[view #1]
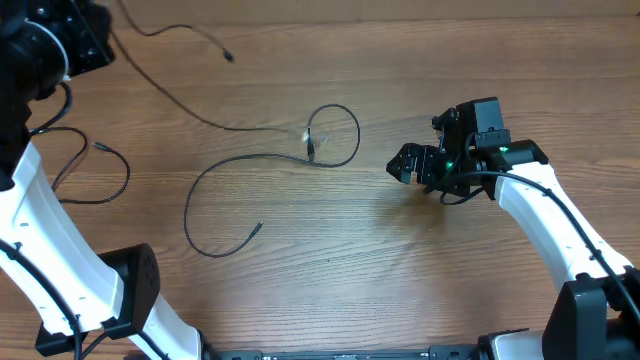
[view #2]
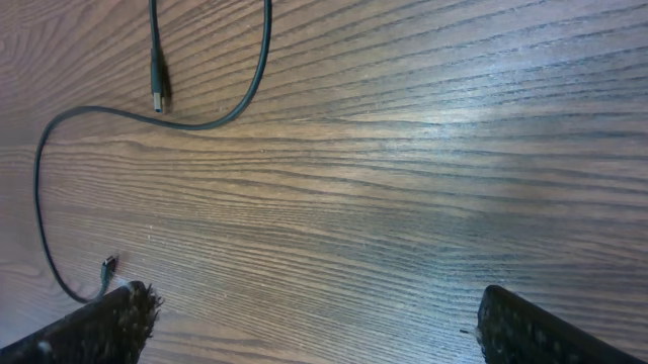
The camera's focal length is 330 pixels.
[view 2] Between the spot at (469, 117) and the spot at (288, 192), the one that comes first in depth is the spot at (469, 117).
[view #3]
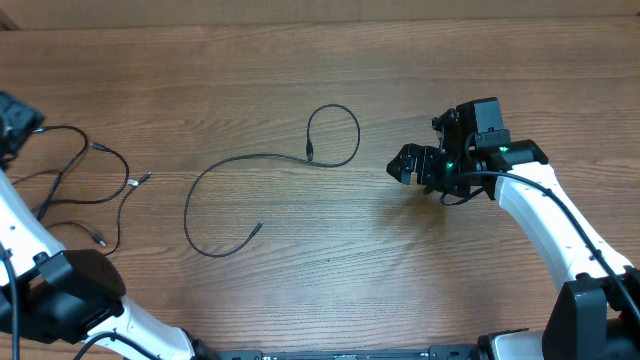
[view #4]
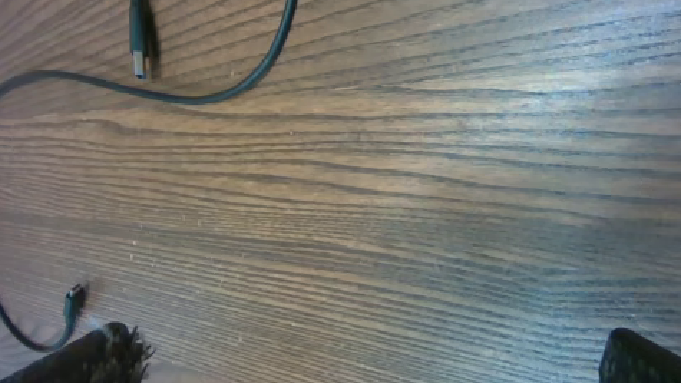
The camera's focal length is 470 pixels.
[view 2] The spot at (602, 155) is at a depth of fourteen centimetres.
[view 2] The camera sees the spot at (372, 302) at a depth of twenty centimetres.
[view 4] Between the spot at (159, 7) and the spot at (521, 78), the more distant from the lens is the spot at (159, 7).
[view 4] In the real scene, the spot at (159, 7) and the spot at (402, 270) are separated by nineteen centimetres, point to point.
